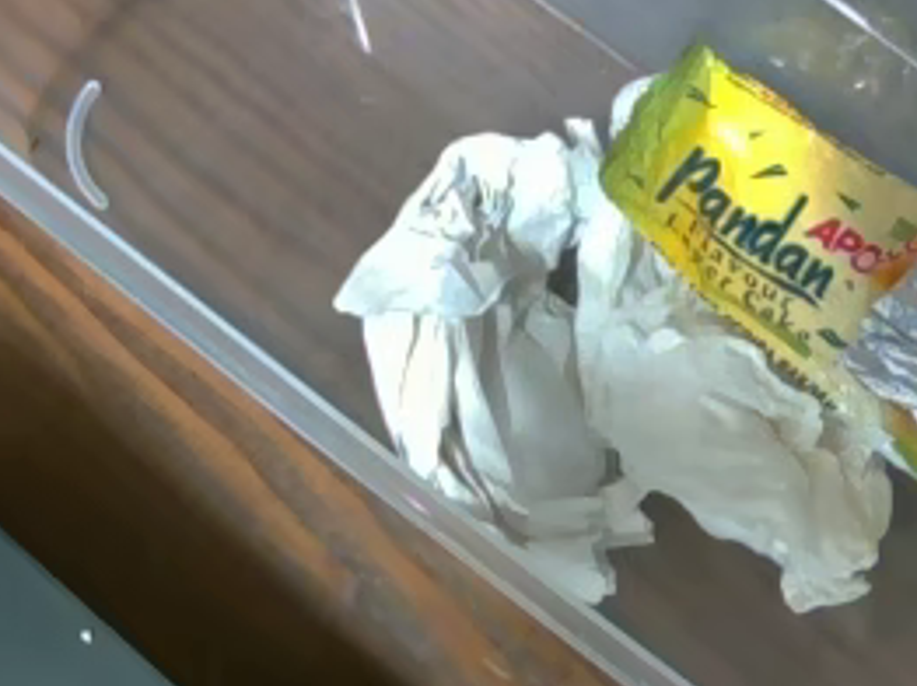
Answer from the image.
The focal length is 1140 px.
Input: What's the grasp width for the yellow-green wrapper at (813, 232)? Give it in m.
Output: 0.065 m.
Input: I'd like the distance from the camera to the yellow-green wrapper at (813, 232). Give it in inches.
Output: 9.5 in.
